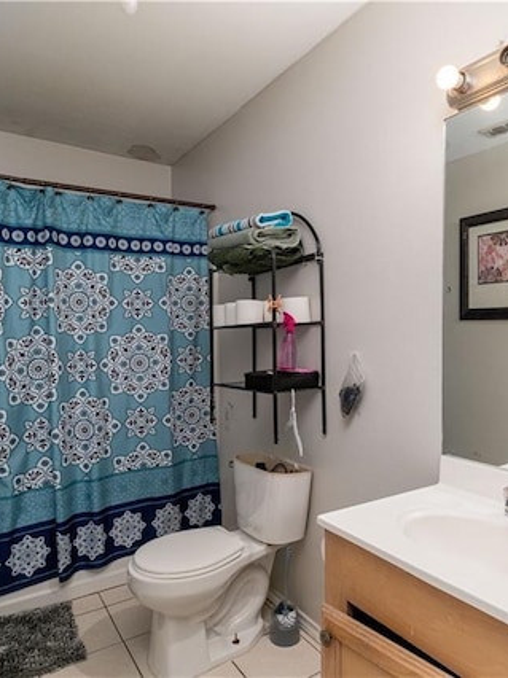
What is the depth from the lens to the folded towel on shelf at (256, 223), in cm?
182.7
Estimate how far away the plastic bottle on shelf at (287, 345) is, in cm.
196.8
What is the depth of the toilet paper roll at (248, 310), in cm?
196.1
